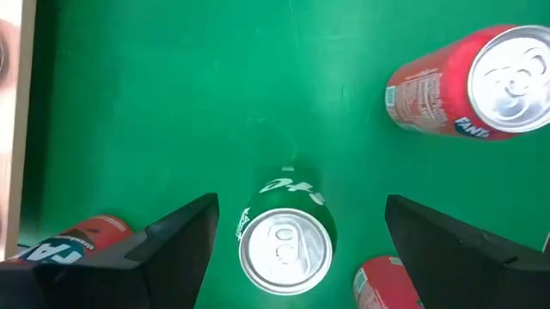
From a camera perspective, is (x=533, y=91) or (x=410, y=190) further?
(x=410, y=190)

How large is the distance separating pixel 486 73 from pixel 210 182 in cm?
23.5

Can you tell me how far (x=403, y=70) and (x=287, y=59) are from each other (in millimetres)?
102

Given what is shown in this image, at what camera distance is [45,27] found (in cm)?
26.4

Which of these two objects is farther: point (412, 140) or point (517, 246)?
point (412, 140)

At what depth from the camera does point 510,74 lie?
0.144 metres

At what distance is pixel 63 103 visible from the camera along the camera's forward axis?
27.4cm

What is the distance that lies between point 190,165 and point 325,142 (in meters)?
0.136

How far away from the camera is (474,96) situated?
5.77 inches

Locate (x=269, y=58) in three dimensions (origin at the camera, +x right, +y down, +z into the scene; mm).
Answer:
(-8, -93, 262)

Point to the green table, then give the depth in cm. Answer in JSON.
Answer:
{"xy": [172, 102], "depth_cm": 27.1}

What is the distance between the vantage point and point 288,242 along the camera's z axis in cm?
15.8

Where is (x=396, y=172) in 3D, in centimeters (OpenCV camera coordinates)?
(11.7, 1.6, 27.3)

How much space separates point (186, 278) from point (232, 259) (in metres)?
0.229

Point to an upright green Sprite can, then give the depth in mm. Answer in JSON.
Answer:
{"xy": [285, 243], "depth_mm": 158}

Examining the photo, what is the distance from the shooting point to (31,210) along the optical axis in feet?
0.960

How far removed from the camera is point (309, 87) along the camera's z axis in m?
0.264

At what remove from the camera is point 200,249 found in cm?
8.7

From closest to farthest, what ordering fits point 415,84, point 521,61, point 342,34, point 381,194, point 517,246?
point 517,246, point 521,61, point 415,84, point 342,34, point 381,194
